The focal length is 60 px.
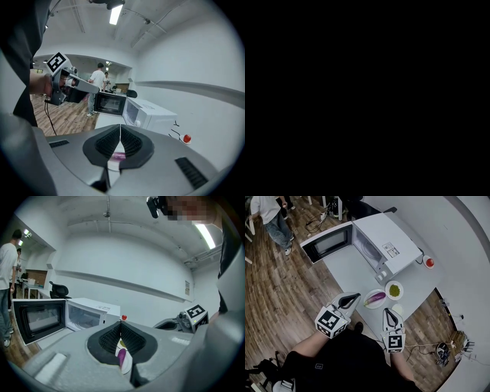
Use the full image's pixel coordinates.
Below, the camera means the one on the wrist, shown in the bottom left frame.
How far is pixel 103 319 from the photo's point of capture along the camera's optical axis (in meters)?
0.342

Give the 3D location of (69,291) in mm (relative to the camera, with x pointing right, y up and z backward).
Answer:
(-1537, 33, -1369)

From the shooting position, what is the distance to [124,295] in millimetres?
1467

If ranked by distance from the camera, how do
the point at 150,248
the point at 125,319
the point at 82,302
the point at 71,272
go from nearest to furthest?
the point at 82,302 < the point at 125,319 < the point at 71,272 < the point at 150,248

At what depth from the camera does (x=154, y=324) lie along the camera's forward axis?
1491 millimetres

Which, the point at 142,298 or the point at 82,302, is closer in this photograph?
the point at 82,302

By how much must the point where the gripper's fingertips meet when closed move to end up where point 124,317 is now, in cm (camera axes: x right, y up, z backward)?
(4.5, -32.9, -74.8)

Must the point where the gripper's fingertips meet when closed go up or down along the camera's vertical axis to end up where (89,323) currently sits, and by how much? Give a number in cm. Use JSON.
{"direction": "down", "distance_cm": 23.4}

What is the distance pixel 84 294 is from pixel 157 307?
2.099m

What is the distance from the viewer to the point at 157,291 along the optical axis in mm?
1513

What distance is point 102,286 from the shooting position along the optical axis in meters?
1.438

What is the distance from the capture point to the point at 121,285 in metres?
1.470

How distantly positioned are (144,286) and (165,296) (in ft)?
2.812

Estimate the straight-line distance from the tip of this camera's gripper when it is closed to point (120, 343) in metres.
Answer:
0.413

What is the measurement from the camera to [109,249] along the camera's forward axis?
4.412 ft

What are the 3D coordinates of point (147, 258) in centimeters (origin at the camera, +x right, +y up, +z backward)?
(74.7, 97.7, -141.4)

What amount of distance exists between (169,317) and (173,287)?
3.349 ft

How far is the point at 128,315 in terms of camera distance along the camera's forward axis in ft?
4.759

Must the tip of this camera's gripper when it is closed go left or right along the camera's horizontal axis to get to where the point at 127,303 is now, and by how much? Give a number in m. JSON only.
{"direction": "right", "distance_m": 0.148}

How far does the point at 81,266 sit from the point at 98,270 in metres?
0.539

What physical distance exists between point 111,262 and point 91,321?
133.5cm

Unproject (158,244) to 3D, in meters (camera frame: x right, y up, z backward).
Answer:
(1.297, 1.686, -1.435)

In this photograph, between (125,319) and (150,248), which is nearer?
(125,319)

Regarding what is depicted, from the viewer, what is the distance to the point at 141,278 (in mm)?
1377

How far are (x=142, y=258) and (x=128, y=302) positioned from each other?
1.262 m

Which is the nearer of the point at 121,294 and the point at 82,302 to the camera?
the point at 82,302

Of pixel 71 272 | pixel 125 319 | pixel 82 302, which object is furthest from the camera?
pixel 71 272
